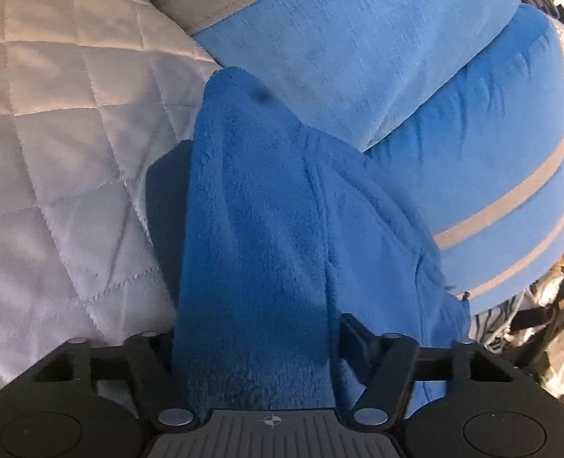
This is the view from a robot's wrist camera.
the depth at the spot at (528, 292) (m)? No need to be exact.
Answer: 0.63 m
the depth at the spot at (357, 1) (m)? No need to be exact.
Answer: 0.19 m
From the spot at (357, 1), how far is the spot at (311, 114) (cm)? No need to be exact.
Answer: 10 cm
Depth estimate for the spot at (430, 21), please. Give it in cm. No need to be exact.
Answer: 20 cm
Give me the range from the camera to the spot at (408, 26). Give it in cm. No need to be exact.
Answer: 20 cm
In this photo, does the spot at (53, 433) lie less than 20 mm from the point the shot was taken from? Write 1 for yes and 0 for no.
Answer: 0
